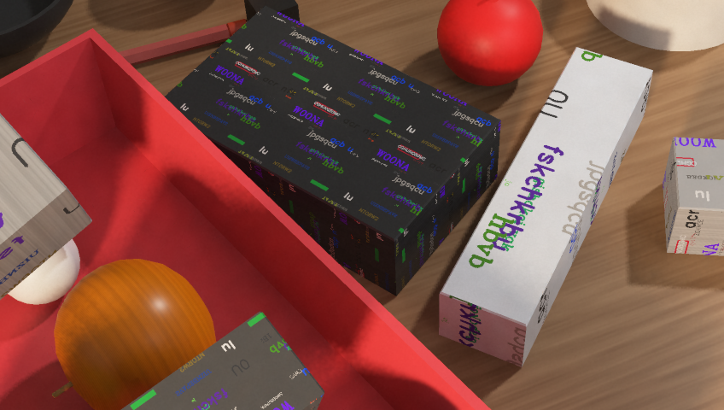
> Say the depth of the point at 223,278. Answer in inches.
25.9 inches, roughly.
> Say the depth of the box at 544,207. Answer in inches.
24.9 inches, roughly.
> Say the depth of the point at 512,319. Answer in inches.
23.3 inches, roughly.
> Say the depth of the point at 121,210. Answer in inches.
27.1 inches, roughly.
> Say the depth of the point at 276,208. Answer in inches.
23.3 inches, roughly.
